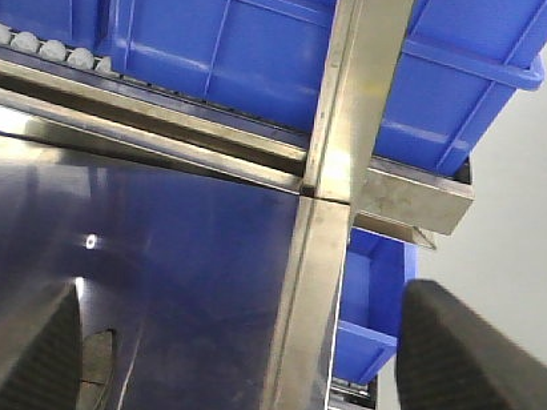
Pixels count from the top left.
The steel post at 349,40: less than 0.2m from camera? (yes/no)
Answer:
no
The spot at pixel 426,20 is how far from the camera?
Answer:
around 0.674m
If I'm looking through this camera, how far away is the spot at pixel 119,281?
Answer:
around 0.622m
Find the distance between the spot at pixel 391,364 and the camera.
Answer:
around 1.400m
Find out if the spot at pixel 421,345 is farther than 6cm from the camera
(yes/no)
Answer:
yes
